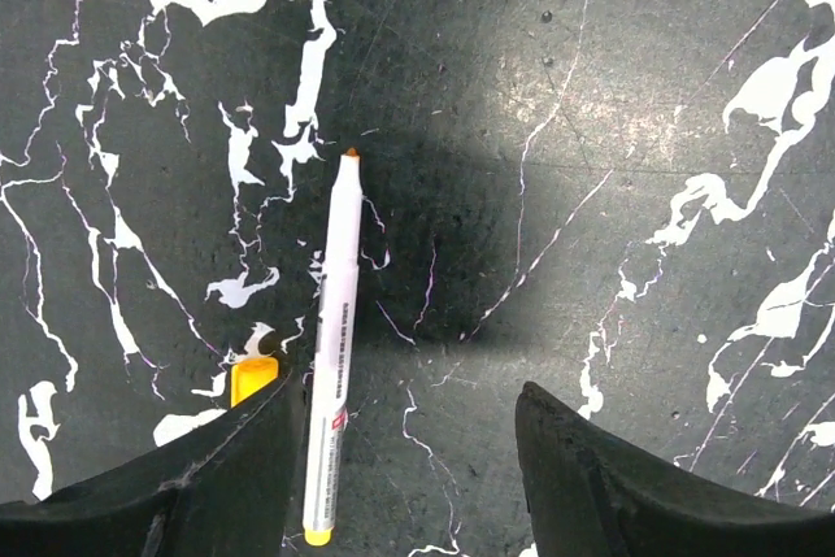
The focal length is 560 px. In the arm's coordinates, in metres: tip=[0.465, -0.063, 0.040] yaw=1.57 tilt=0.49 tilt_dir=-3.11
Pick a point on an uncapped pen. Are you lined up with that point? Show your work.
Uncapped pen: at (331, 364)
Going straight down, the gripper lands at: (410, 351)
Gap right in the image ≈ -0.023 m
Gap up in the image ≈ -0.002 m
Image right, in the arm's axes = (cos(yaw), sin(yaw)) = (cos(1.57), sin(1.57)) = (0.001, 1.000)
Image up, in the arm's axes = (-sin(yaw), cos(yaw)) = (-1.000, 0.001)
Move = gap right × image right + gap up × image up = -0.023 × (0.001, 1.000) + (-0.002) × (-1.000, 0.001) = (0.002, -0.023) m
Target = tip + move = (0.465, -0.063) + (0.002, -0.023) = (0.467, -0.086) m
Length of the move = √(0.002² + (-0.023)²) = 0.023 m
Lined up (within 0.02 m)? 0.023 ≥ 0.02, so no
